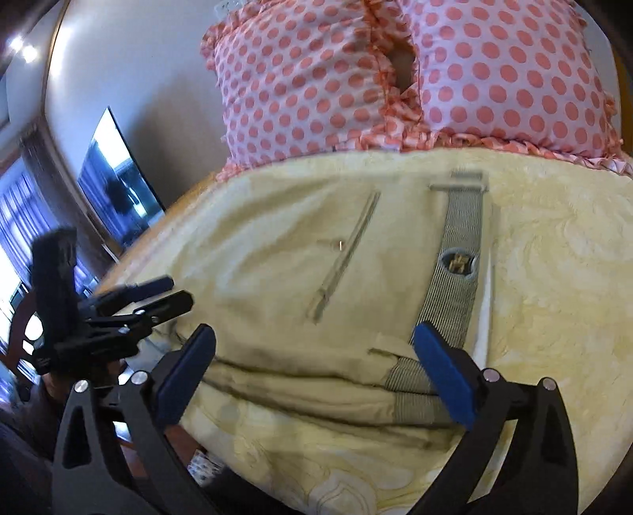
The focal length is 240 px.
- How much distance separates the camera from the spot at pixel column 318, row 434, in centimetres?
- about 10 cm
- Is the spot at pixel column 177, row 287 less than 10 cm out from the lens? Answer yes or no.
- no
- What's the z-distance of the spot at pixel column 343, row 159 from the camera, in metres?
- about 0.37 m
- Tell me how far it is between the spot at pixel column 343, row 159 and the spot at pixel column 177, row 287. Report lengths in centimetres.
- about 31 cm
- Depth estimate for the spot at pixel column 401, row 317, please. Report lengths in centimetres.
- about 12 cm
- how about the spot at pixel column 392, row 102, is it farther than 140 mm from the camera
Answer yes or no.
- yes
